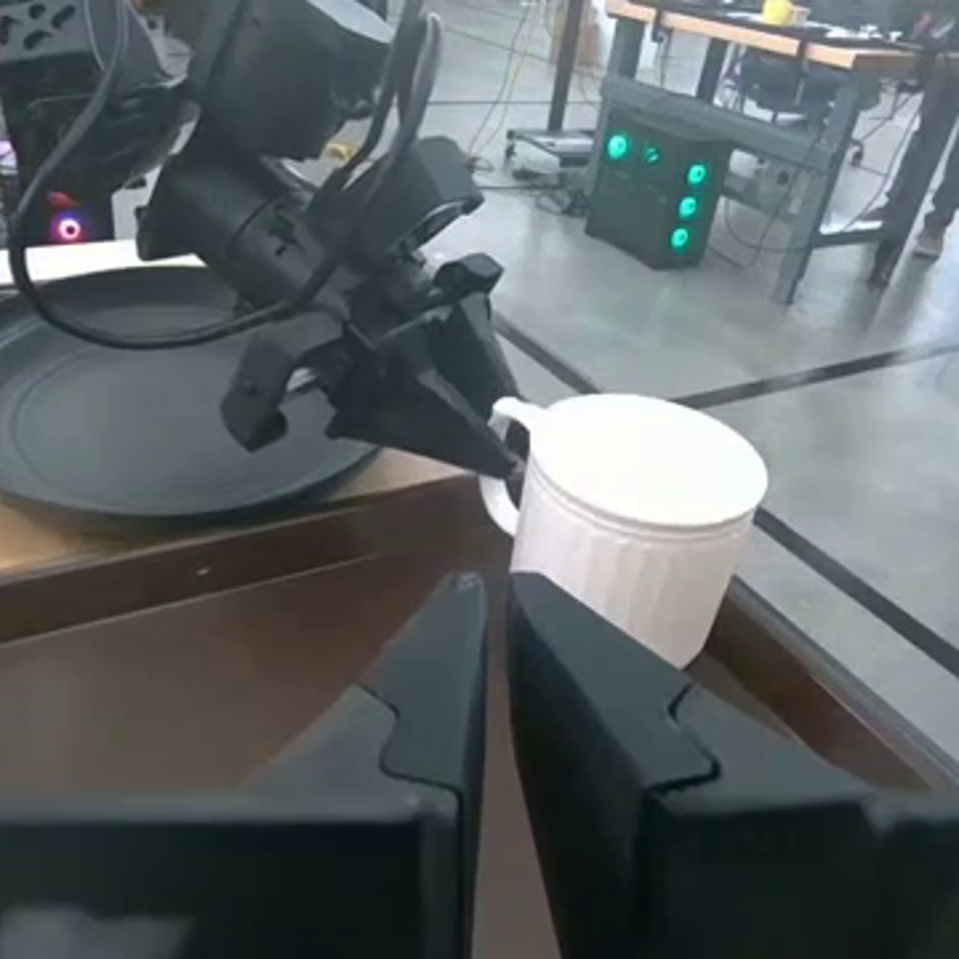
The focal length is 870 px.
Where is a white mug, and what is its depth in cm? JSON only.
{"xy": [645, 478], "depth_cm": 30.9}
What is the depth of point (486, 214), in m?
3.990
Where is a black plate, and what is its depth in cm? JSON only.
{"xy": [70, 424], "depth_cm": 46.2}
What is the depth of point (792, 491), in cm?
225.2
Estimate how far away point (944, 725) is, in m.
1.610
